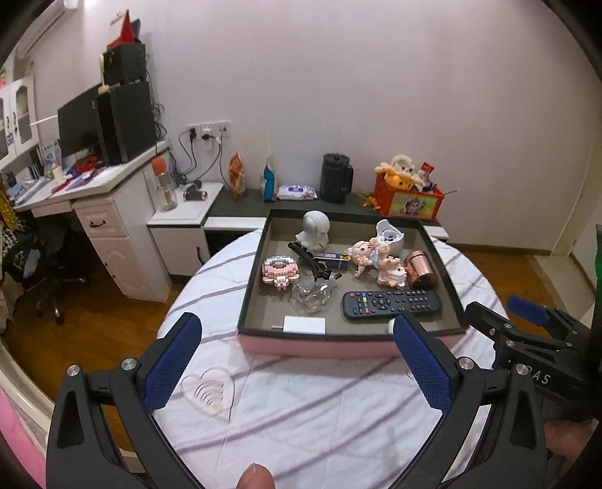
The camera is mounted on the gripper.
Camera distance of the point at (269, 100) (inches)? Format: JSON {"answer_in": 37.5}
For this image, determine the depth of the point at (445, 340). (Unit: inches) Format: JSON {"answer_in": 9.0}
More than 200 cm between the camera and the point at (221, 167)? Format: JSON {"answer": false}
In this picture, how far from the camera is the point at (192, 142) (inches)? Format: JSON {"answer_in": 42.0}
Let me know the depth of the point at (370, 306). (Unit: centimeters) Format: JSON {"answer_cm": 29.8}
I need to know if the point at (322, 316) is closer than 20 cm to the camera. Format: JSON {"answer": false}
